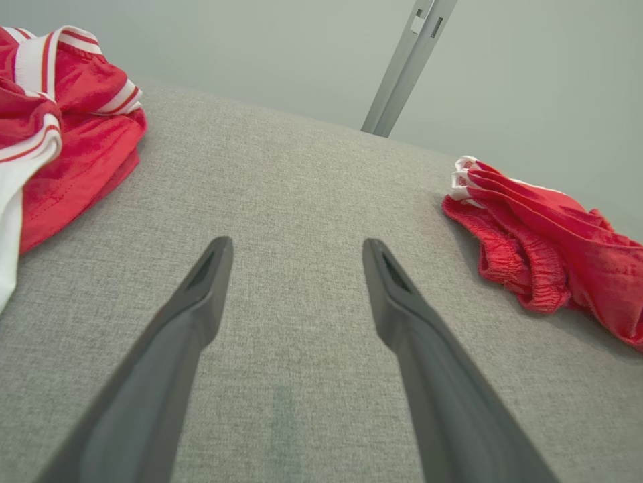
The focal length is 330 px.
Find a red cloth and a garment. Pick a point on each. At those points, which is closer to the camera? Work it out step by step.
Red cloth: pixel (556, 255), depth ≈ 21.9 cm
Garment: pixel (8, 111), depth ≈ 17.4 cm
Compare the depths: 17.4 < 21.9
Closer: garment
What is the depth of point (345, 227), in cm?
24.8
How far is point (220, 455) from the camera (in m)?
0.132
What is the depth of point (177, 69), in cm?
65.0
